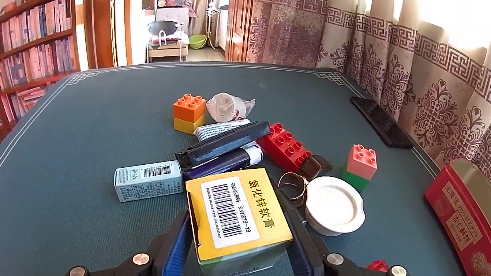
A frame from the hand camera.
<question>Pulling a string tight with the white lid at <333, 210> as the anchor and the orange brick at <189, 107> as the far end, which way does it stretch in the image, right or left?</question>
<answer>left</answer>
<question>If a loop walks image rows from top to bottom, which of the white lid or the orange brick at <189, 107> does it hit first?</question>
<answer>the orange brick</answer>
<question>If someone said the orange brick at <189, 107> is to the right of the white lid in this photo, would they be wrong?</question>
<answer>yes</answer>
